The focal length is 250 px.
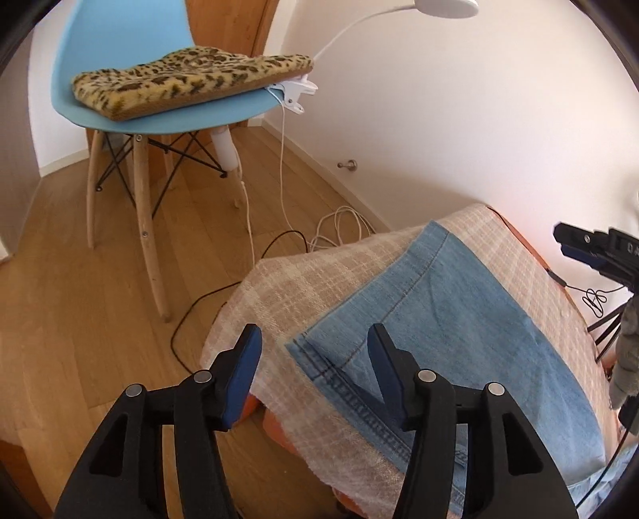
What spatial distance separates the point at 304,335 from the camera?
154 millimetres

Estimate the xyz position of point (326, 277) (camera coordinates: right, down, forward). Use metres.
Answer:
(0.010, 0.010, 0.199)

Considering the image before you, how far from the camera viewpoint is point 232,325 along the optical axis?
0.620 feet

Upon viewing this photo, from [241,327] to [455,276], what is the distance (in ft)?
0.740

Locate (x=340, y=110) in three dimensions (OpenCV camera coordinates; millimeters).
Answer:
(100, -610, 827)

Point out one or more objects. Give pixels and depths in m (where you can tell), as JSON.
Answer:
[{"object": "beige checked blanket", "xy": [319, 272], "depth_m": 0.202}, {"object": "leopard cushion", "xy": [187, 80], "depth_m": 0.181}, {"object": "wooden floor", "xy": [80, 279]}, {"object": "blue chair", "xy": [132, 52]}]

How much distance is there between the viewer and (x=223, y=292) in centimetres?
56.6

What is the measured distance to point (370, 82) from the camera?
0.674 meters

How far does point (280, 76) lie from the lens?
29.3 cm

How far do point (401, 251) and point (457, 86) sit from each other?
0.608 meters

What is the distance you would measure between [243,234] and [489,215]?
0.648 metres

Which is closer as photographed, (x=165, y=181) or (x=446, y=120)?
(x=446, y=120)

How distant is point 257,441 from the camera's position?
0.377 meters

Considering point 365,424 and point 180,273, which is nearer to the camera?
point 365,424

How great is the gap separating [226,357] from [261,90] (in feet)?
1.403

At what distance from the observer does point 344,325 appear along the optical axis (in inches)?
6.62

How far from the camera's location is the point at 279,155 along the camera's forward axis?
107.3 cm

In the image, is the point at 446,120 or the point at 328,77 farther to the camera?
the point at 328,77
